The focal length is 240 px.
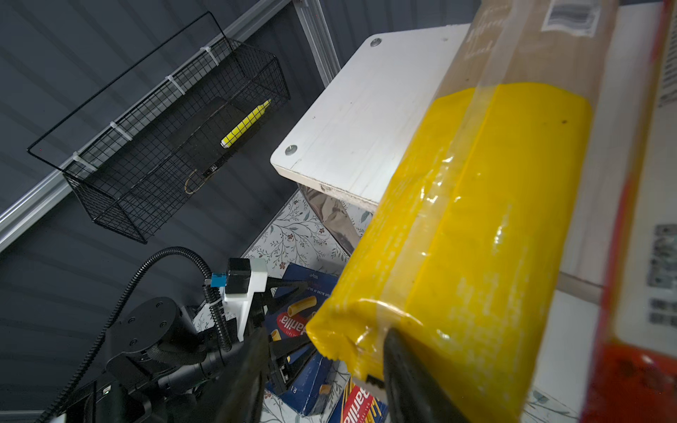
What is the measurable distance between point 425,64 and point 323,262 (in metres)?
0.424

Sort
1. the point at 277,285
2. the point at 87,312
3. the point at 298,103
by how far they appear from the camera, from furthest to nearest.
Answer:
the point at 298,103 → the point at 87,312 → the point at 277,285

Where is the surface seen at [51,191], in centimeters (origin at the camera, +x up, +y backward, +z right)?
(2.3, -39.1, -45.5)

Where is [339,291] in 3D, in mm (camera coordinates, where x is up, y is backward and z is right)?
(-34, -102, 5)

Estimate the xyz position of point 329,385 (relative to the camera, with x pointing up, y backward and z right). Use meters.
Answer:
(-0.278, -0.392, 0.005)

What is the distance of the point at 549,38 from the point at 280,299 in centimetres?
40.4

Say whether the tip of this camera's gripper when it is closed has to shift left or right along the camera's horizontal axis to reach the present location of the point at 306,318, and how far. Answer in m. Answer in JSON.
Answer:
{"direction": "left", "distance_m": 0.035}

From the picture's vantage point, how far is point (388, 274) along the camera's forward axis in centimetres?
9.0

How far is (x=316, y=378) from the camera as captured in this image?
0.363 meters

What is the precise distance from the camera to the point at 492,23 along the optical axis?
0.149 metres

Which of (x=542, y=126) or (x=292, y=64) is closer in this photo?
(x=542, y=126)

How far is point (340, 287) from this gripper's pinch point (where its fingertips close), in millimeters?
21

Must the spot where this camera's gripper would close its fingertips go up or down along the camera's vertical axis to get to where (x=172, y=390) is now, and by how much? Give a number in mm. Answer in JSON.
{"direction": "down", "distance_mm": 154}

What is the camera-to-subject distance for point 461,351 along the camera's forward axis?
0.241ft

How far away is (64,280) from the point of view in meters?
0.453

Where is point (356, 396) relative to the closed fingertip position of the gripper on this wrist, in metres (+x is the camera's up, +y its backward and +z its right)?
(-0.216, -0.260, 0.046)

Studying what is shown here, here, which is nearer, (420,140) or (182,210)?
(420,140)

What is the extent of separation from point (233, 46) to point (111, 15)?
0.192 meters

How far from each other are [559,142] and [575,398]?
32.7cm

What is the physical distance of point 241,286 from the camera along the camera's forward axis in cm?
28.2

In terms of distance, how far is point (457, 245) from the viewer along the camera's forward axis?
0.088 m

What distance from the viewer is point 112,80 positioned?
1.308 feet

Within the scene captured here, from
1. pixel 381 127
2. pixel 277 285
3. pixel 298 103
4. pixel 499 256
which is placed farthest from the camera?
pixel 298 103

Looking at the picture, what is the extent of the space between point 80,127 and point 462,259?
1.873ft

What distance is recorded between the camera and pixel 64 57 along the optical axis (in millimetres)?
360

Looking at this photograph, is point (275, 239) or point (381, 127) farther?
point (275, 239)

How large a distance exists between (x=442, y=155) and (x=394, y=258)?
0.053 metres
